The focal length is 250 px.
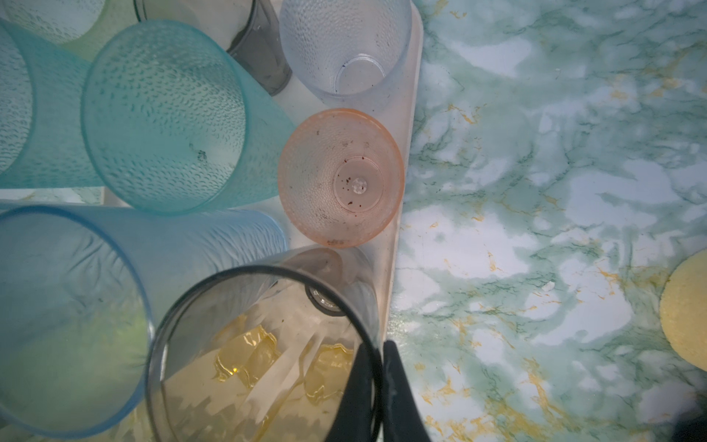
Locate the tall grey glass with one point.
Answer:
[268, 344]

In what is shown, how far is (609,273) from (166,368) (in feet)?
1.00

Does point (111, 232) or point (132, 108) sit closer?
point (111, 232)

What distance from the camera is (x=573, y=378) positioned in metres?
0.22

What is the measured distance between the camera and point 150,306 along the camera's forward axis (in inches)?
3.40

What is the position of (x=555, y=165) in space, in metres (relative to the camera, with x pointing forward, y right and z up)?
(0.209, 0.154, 0.039)

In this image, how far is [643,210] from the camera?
0.21 metres

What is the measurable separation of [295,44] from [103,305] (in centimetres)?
17.5

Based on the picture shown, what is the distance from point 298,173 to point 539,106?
0.20m

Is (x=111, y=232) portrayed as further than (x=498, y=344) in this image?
No

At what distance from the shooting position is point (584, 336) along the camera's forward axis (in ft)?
0.71

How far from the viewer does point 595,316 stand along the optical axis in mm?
215

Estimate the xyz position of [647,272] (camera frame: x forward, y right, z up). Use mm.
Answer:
(210, 233, -47)

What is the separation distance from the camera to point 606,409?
21.9cm

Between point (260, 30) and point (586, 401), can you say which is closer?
point (260, 30)

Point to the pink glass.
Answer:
[341,178]

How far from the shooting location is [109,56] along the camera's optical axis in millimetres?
108

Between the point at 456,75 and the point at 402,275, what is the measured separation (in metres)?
0.17

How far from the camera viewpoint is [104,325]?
0.13 m
